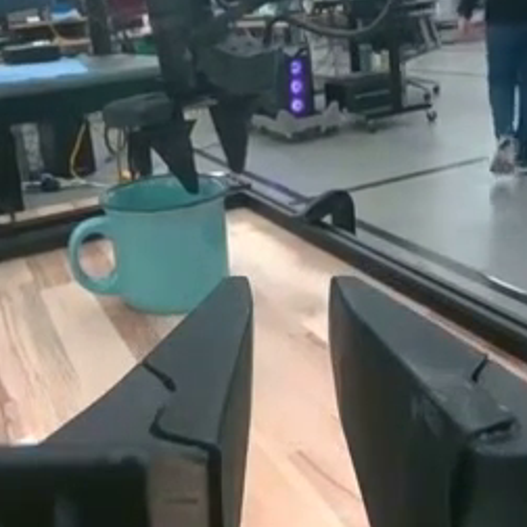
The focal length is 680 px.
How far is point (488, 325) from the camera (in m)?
0.486
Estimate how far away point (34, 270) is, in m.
0.705
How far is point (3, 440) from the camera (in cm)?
42.8
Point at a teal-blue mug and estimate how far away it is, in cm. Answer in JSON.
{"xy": [164, 222], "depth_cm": 54.9}
